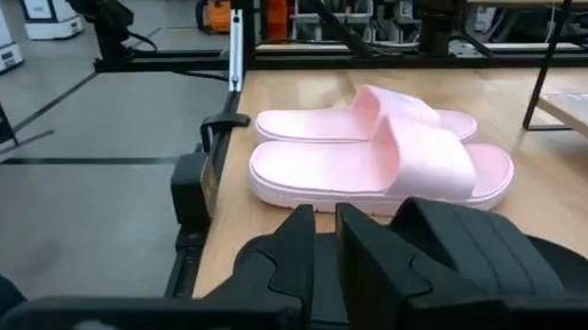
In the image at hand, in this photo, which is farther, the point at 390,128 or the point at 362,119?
the point at 362,119

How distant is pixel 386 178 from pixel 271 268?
0.910ft

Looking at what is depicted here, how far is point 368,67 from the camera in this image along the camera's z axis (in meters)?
0.698

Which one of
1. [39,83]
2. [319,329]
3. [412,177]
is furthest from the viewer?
[39,83]

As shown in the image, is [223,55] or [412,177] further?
[223,55]

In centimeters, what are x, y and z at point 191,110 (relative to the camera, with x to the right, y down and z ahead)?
(-71.6, -38.6, 261.3)

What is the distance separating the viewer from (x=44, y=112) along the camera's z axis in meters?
2.582

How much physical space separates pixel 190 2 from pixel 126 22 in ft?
17.212

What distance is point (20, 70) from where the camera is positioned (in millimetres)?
3421

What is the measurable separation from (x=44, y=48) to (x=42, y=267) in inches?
143.37

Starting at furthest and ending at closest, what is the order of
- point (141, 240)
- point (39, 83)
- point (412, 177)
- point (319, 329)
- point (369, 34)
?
point (39, 83)
point (369, 34)
point (141, 240)
point (412, 177)
point (319, 329)

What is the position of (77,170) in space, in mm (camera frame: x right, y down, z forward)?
(-1146, 30, 1956)

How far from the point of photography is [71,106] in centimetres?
267.5

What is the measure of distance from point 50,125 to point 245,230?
2629 millimetres

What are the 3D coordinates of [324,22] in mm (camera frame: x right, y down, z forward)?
(55, -252, 659)

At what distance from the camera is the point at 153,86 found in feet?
9.917

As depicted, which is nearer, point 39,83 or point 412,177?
point 412,177

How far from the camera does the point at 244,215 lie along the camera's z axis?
0.340m

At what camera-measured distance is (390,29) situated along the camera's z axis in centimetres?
226.1

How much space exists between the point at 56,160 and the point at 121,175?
462 millimetres

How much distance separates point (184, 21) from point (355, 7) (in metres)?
3.094

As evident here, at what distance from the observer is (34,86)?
3.029 meters

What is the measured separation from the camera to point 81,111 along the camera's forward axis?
261.5cm
